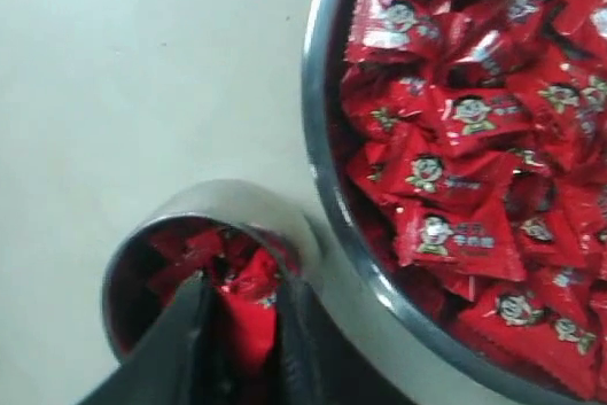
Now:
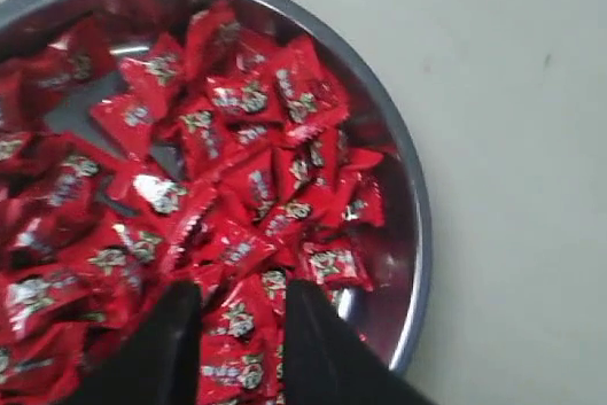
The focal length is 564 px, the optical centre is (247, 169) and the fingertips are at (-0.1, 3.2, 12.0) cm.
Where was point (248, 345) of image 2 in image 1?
out of view
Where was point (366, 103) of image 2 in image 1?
out of view
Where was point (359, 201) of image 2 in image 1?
out of view
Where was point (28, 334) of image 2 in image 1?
[464, 152]
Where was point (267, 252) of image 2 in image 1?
out of view
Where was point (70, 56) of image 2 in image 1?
out of view
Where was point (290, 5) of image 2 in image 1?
out of view
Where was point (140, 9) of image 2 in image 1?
out of view
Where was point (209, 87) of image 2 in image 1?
out of view
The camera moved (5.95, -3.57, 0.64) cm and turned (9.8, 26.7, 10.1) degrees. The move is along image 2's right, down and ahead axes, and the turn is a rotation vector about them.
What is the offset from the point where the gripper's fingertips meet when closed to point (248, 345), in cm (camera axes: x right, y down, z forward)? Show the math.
In image 1: out of view, so can't triangulate
Depth by eye ≈ 24.7 cm
Right of the camera = (x − centre x) × depth / focal length = (248 − 247) × 24.7 / 564 = 0.0 cm
Down from the camera = (y − centre y) × depth / focal length = (345 − 169) × 24.7 / 564 = 7.7 cm
From the fingertips = (right, down, depth) − fingertips = (0.0, 7.7, 24.7) − (-0.1, 3.2, 12.0) = (0.1, 4.5, 12.7) cm
Would closing now pinch that exact spot? no
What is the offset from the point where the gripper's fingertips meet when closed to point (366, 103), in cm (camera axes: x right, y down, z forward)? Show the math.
In image 1: out of view, so can't triangulate
Depth by eye ≈ 26.5 cm
Right of the camera = (x − centre x) × depth / focal length = (366 − 247) × 26.5 / 564 = 5.6 cm
Down from the camera = (y − centre y) × depth / focal length = (103 − 169) × 26.5 / 564 = -3.1 cm
From the fingertips = (right, down, depth) − fingertips = (5.6, -3.1, 26.5) − (-0.1, 3.2, 12.0) = (5.7, -6.3, 14.5) cm
Would closing now pinch that exact spot? no
